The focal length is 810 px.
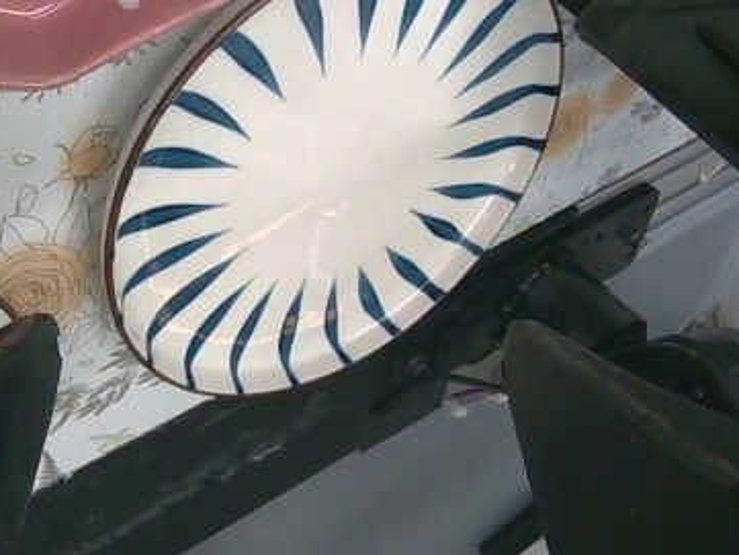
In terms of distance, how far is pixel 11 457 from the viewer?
0.396ft

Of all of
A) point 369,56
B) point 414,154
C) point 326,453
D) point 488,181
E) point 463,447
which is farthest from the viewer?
point 463,447

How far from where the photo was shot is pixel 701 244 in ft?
2.04

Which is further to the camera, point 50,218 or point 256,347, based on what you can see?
point 256,347

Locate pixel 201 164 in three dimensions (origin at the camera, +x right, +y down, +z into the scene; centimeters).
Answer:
(-5.6, -3.7, 26.1)

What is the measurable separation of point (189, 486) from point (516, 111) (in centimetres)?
23.9

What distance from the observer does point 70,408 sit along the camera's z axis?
30.8 cm

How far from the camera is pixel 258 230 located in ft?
0.99

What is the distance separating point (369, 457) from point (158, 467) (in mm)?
168

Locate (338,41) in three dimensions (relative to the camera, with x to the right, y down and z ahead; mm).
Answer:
(-10, -78, 262)

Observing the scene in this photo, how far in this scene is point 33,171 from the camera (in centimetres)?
23.0

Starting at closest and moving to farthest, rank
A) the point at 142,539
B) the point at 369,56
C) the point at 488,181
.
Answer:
the point at 369,56 < the point at 488,181 < the point at 142,539

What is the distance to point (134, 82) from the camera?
0.763 ft

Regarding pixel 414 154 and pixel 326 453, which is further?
pixel 326 453

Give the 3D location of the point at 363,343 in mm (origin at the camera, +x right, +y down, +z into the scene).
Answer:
(-3, 30, 378)

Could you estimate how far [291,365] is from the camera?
0.36 m

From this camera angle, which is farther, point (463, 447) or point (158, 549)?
point (463, 447)

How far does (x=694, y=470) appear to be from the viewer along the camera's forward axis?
0.09 metres

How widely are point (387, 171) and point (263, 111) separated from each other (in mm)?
74

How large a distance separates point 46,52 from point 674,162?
41.2cm

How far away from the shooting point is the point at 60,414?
0.31 meters

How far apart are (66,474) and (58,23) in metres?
0.21

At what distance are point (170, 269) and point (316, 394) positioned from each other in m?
0.16
